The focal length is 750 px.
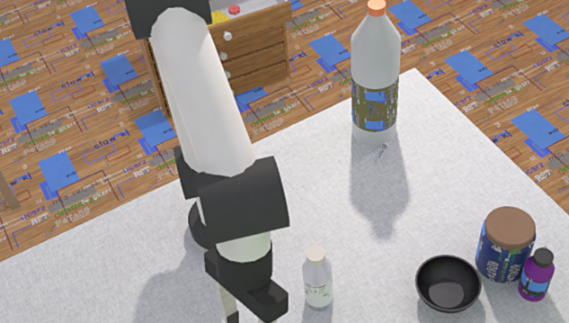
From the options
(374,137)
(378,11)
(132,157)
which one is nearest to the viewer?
(378,11)

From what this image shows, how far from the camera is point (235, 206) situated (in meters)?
0.870

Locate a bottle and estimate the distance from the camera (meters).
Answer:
(537,275), 1.171 meters

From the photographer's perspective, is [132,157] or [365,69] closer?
[365,69]

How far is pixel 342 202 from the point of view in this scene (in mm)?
1386

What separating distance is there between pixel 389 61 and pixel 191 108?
520mm

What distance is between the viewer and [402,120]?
1.509 metres

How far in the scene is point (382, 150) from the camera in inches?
57.15

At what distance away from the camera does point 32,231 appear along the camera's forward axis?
2.530 meters

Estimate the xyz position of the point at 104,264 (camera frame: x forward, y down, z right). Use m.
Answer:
(1.339, 0.185, -0.324)

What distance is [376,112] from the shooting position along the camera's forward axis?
1.397 m

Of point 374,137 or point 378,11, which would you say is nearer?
point 378,11

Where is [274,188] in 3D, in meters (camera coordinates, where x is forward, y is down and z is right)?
(0.875, 0.032, -0.012)

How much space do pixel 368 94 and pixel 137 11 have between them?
22.72 inches

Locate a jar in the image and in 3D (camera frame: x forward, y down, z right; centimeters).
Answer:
(505, 244), at (116.9, 12.9, 34.6)

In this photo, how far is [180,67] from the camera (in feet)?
2.946

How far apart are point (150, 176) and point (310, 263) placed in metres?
1.587

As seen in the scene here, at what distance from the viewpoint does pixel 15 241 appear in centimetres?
250.9

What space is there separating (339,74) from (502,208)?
69.03 inches
